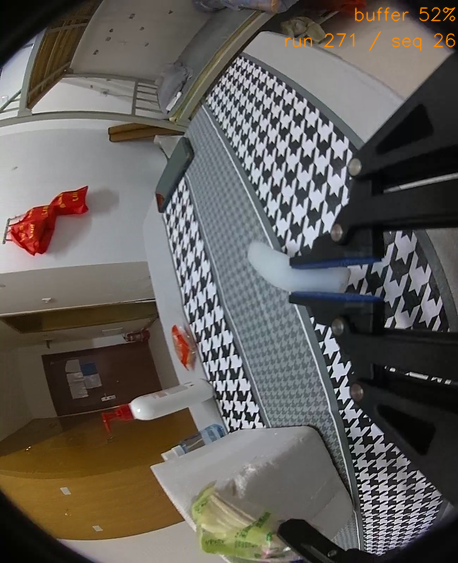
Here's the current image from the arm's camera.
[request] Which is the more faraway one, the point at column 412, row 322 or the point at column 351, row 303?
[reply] The point at column 412, row 322
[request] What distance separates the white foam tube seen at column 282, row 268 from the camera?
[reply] 0.14 metres
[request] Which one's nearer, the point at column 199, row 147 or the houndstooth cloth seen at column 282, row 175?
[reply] The houndstooth cloth seen at column 282, row 175
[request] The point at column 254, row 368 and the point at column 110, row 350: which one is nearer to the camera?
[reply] The point at column 254, row 368
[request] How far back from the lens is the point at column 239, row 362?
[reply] 0.28 metres
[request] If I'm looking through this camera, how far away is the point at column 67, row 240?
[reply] 1.01 metres
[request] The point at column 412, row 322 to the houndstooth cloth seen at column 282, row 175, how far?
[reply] 0.18 metres
